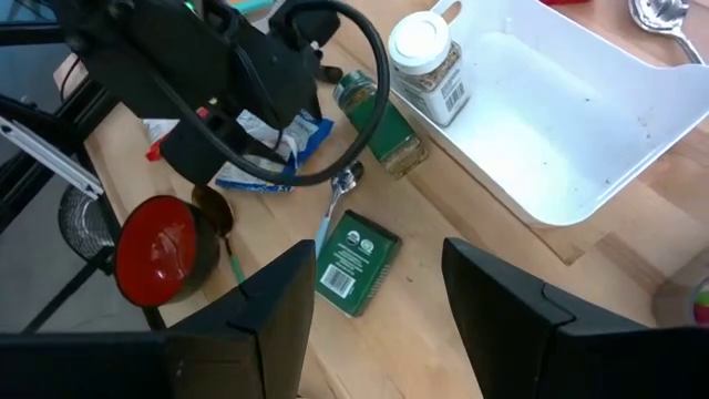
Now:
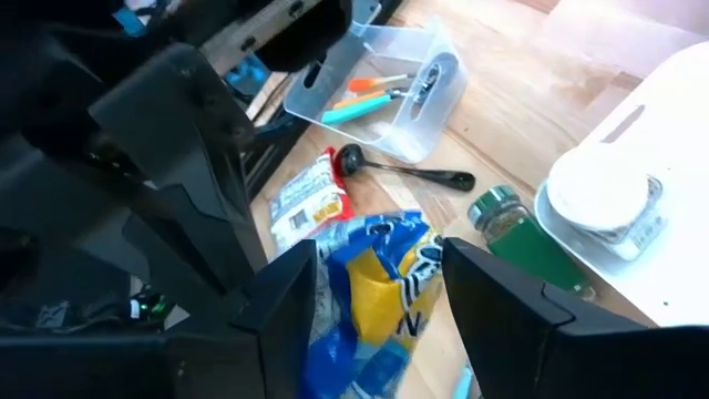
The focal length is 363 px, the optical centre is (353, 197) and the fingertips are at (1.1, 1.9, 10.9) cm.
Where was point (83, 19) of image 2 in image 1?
out of view
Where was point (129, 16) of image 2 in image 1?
out of view
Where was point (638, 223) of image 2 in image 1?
[445, 75]
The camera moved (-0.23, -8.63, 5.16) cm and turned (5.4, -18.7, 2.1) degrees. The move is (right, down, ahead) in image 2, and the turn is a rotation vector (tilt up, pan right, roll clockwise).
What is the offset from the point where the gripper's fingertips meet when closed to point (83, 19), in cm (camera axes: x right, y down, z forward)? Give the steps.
In image 1: out of view, so can't triangulate
Depth ≈ 9.3 cm
Right of the camera = (x − centre x) × depth / focal length = (83 − 353) × 9.3 / 363 = -6.9 cm
Down from the camera = (y − centre y) × depth / focal length = (19 − 197) × 9.3 / 363 = -4.6 cm
From the fingertips = (right, down, depth) − fingertips = (-6.9, -4.6, 9.3) − (1.1, 1.9, 10.9) = (-8.0, -6.5, -1.6) cm
Between the fingers? no
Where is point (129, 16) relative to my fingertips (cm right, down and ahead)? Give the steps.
In image 1: out of view, so can't triangulate
Depth ≈ 10.6 cm
Right of the camera = (x − centre x) × depth / focal length = (129 − 353) × 10.6 / 363 = -6.5 cm
Down from the camera = (y − centre y) × depth / focal length = (16 − 197) × 10.6 / 363 = -5.3 cm
From the fingertips = (right, down, depth) − fingertips = (-6.5, -5.3, 10.6) − (1.1, 1.9, 10.9) = (-7.6, -7.2, -0.3) cm
Between the fingers? no
